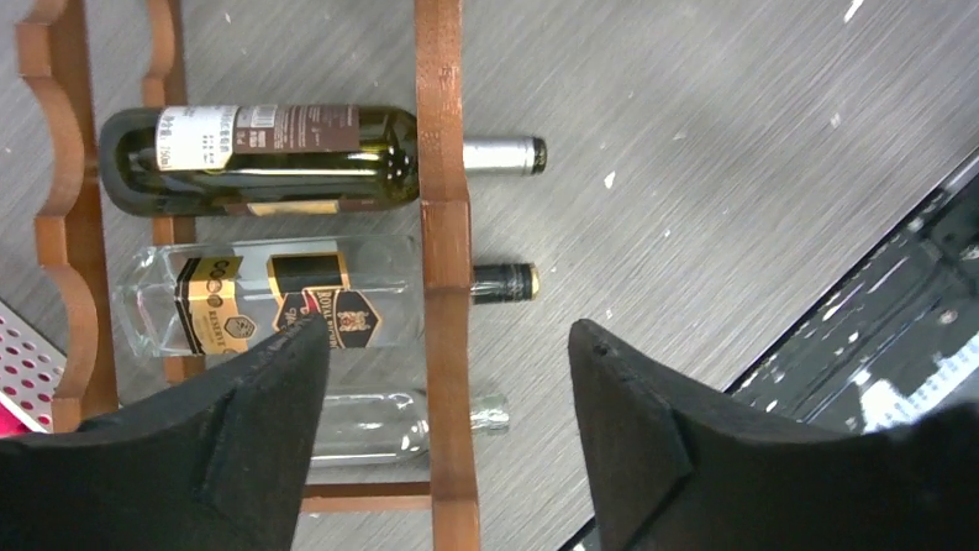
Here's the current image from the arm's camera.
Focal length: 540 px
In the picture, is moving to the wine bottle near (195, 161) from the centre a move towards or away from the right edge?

Away from

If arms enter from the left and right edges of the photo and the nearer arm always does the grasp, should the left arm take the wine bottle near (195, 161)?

Yes

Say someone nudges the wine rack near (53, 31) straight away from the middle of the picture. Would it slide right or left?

Left

